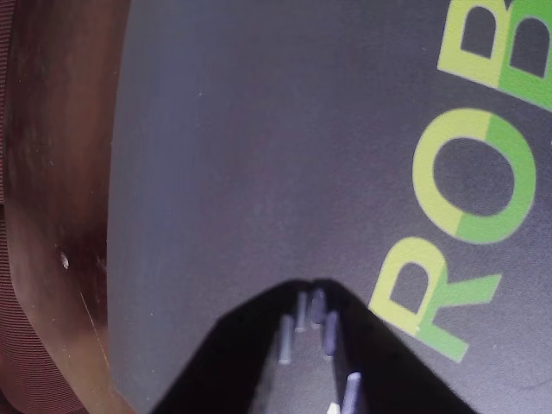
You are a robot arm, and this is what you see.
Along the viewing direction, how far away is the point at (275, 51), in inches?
4.7 inches
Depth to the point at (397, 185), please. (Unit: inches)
4.5 inches
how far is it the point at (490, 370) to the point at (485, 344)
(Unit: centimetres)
1.2 centimetres
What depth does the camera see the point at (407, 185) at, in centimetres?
11.0 centimetres
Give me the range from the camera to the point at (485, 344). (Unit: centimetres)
11.4 centimetres
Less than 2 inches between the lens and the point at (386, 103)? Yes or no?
no
